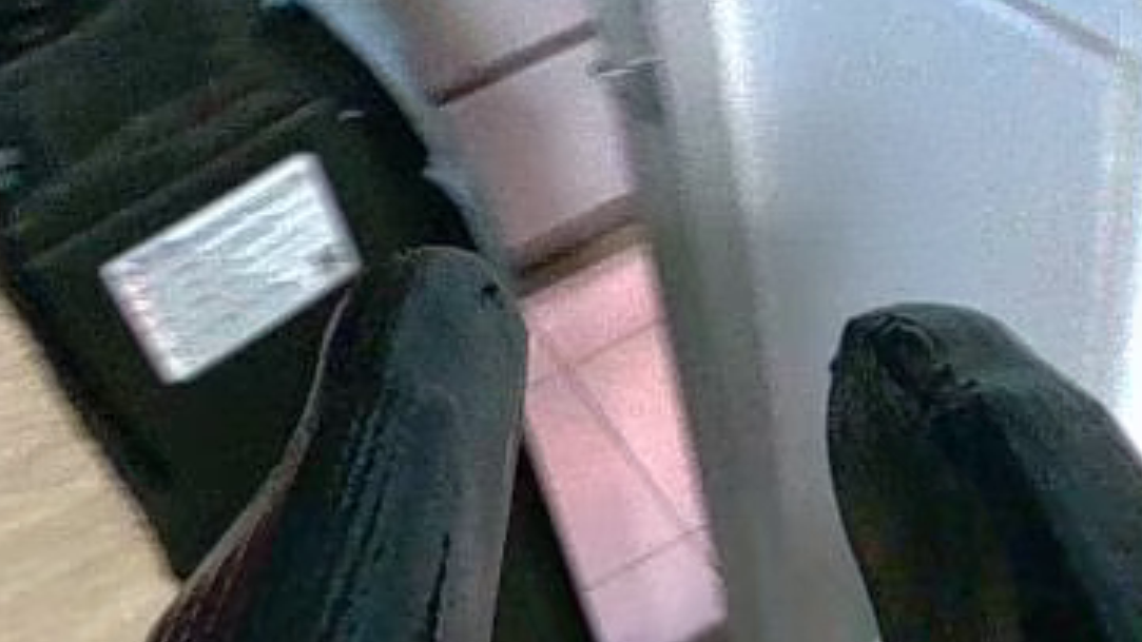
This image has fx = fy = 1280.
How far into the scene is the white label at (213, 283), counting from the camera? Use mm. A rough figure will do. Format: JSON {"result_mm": 352}
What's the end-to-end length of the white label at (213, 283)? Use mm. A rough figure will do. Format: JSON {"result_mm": 65}
